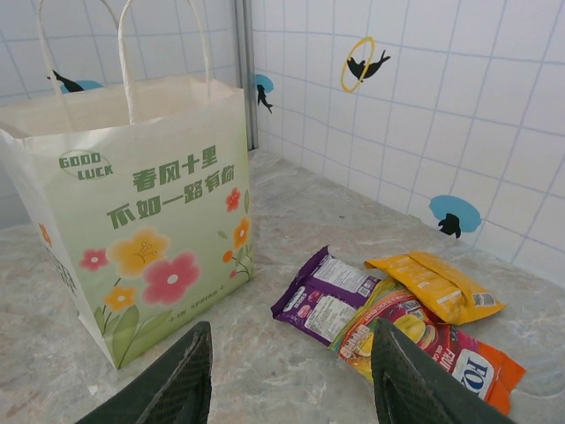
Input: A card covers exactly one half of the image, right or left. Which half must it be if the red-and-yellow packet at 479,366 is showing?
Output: left
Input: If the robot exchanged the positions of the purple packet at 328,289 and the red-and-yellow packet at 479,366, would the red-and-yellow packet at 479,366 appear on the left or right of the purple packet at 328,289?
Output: left
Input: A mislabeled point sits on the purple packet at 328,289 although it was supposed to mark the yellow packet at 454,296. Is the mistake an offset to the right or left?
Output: left
